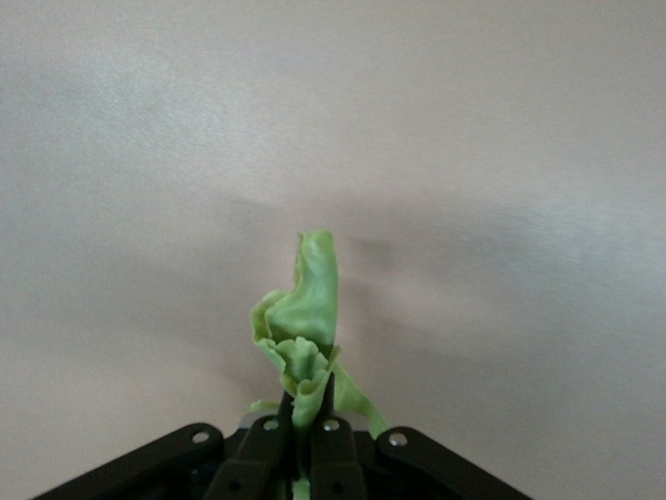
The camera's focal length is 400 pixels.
> Compute the norm of the vector from the lettuce at (304, 333) to pixel (41, 176). Measure in centimeters. No need to be exact. Spell it out.
sixteen centimetres
> Compute the norm of the vector from pixel (573, 409) to pixel (425, 104). Measure in centimeters. No need to be exact. Spell it out.
eighteen centimetres
> Compute the norm of the vector from pixel (587, 104) to pixel (637, 474). Measure in centimeters. No need to be exact. Spell it out.
twenty centimetres
> Compute the norm of the vector from pixel (481, 125) to pixel (414, 224). Measure in centimeters. No need to be exact. Spell it out.
six centimetres
> Find the distance between the lettuce at (304, 333) and the camera. Measure in centimeters. No need to be exact. Spell it out.
fourteen centimetres
